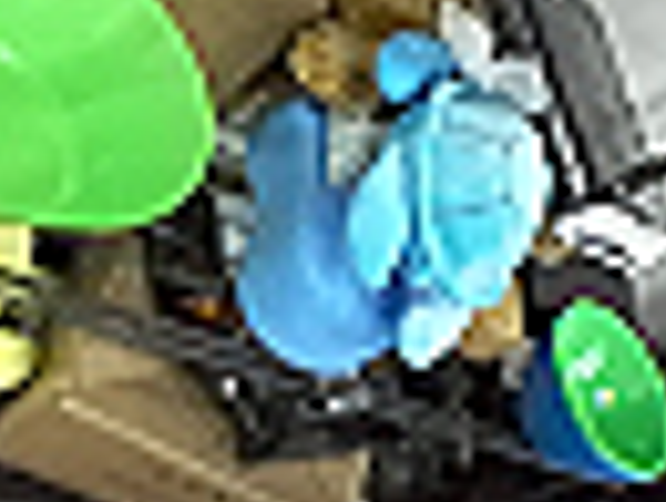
Which one's further back, the blue plush toy located at (414, 210) or the spot at (322, 496)? Answer: It's the spot at (322, 496).
Nearer to camera: the spot at (169, 486), or the spot at (363, 169)? Answer: It's the spot at (363, 169).
Could you estimate how far the spot at (312, 466) is from the camera? Answer: Looks like 92.4 cm.
